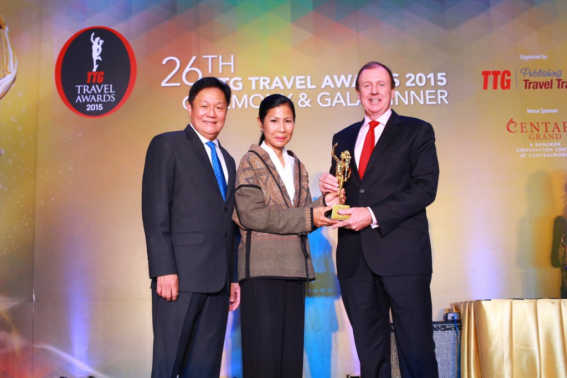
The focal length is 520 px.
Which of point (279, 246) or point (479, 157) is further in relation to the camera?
point (479, 157)

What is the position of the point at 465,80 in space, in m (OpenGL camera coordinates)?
(1.54, 0.92, -4.39)

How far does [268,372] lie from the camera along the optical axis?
7.22ft

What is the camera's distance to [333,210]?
2.33 m

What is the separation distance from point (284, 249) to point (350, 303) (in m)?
0.44

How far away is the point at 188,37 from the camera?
4.43 meters

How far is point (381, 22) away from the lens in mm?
4414

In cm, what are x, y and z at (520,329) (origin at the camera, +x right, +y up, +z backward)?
(137, -81, -297)

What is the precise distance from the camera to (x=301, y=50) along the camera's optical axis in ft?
14.4

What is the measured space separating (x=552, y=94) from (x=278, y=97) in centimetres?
301

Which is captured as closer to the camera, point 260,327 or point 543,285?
point 260,327

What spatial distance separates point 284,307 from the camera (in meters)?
2.29

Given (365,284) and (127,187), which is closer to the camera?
(365,284)

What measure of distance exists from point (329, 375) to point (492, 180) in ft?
6.81

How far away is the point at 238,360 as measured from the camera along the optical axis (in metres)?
4.10

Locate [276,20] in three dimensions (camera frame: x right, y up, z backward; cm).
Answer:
(-6, 144, -443)

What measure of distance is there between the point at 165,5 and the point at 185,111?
3.15ft

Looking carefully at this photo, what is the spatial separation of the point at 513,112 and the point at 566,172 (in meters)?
0.67

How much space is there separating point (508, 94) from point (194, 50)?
2.69m

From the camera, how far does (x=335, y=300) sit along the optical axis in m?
4.19

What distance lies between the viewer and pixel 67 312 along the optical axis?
4.17 m
